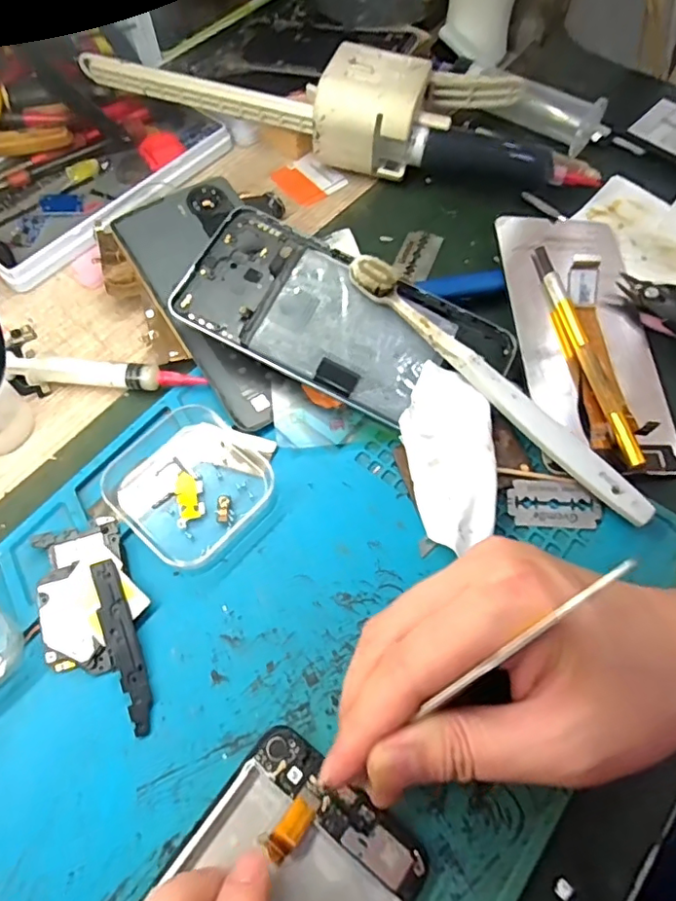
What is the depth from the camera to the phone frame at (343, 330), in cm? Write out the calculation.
Edges: (215, 232), (505, 374)
Real size across the line of sight ≈ 16.6 cm
Apparent size = √((505 − 215)² + (374 − 232)²) = 323 px
Focal length ≈ 560 px
Depth = focal length × real size / apparent size = 560 × 16.6 / 323 = 28.8 cm
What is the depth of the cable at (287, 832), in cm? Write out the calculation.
Edges: (318, 796), (268, 858)
Real size across the line of sight ≈ 2.9 cm
Apparent size = √((318 − 268)² + (858 − 796)²) = 80 px
Depth = focal length × real size / apparent size = 560 × 2.9 / 80 = 20.3 cm
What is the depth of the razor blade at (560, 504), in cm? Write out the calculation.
Edges: (506, 503), (602, 509)
Real size across the line of sight ≈ 4.5 cm
Apparent size = √((602 − 506)² + (509 − 503)²) = 96 px
Depth = focal length × real size / apparent size = 560 × 4.5 / 96 = 26.2 cm
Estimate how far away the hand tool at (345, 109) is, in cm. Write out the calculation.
Edges: (78, 63), (592, 168)
Real size across the line of sight ≈ 33.7 cm
Apparent size = √((592 − 78)² + (168 − 63)²) = 525 px
Depth = focal length × real size / apparent size = 560 × 33.7 / 525 = 35.9 cm
